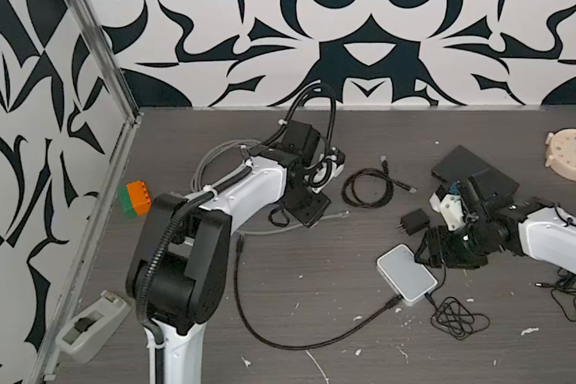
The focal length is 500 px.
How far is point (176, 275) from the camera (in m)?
0.537
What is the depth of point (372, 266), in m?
0.965
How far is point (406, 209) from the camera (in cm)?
105.4
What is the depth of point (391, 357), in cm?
86.3
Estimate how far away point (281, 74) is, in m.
1.208
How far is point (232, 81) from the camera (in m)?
1.228
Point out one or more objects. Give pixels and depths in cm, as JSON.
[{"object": "black power adapter with cable", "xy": [450, 314], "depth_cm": 90.2}, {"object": "orange green toy block", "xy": [136, 200], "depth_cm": 104.0}]
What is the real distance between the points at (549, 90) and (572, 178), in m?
0.268
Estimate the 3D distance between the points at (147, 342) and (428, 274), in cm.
52.7
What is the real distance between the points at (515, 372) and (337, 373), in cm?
30.0
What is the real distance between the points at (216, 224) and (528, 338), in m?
0.631
